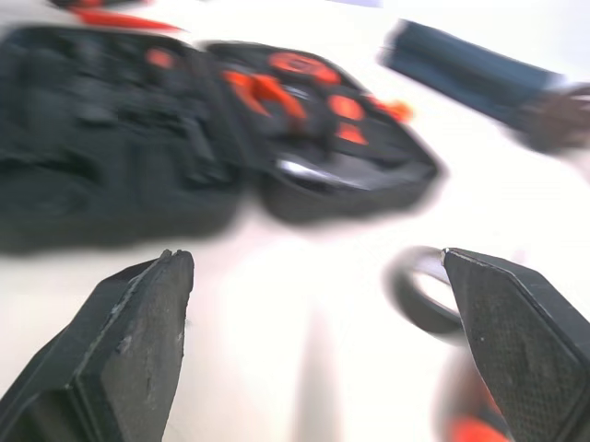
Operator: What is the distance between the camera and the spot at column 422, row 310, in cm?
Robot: About 18.4 cm
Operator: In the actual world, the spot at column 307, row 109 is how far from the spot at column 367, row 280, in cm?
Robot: About 16.3 cm
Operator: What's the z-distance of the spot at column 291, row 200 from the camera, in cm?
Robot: About 21.0 cm
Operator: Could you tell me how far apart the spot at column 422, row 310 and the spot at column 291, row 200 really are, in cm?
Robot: About 9.2 cm
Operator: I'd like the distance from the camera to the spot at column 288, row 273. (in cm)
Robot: About 19.1 cm
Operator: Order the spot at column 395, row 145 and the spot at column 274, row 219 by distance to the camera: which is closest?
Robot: The spot at column 274, row 219
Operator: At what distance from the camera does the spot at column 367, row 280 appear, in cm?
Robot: About 19.9 cm
